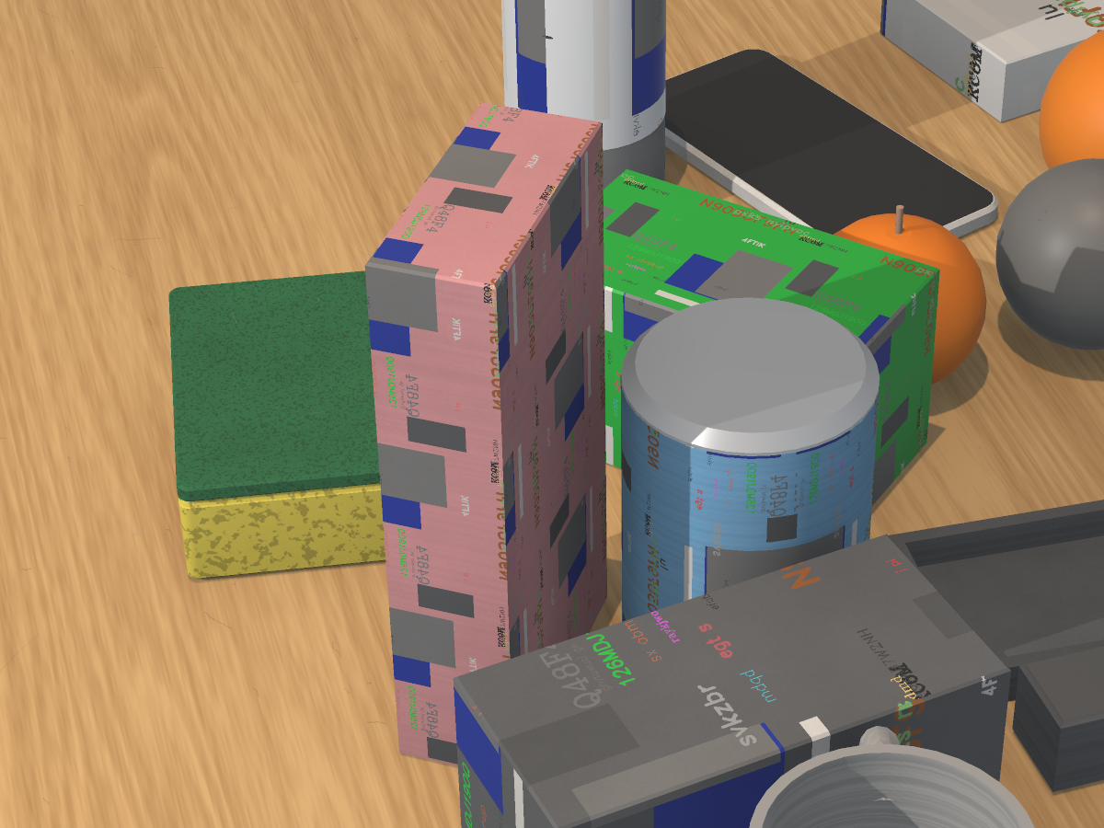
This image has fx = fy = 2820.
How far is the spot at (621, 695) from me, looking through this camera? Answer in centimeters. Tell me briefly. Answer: The camera sees the spot at (621, 695) at a depth of 75.0 cm.
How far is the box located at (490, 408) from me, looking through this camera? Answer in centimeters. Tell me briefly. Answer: The camera sees the box located at (490, 408) at a depth of 74.9 cm.
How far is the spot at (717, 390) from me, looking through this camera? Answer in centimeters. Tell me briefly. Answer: The camera sees the spot at (717, 390) at a depth of 79.7 cm.
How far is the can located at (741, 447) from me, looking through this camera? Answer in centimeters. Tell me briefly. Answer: The camera sees the can located at (741, 447) at a depth of 78.1 cm.
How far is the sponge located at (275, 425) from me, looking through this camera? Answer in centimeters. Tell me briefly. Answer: The camera sees the sponge located at (275, 425) at a depth of 90.7 cm.
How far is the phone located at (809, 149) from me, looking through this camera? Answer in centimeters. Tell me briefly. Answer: The camera sees the phone located at (809, 149) at a depth of 109.2 cm.
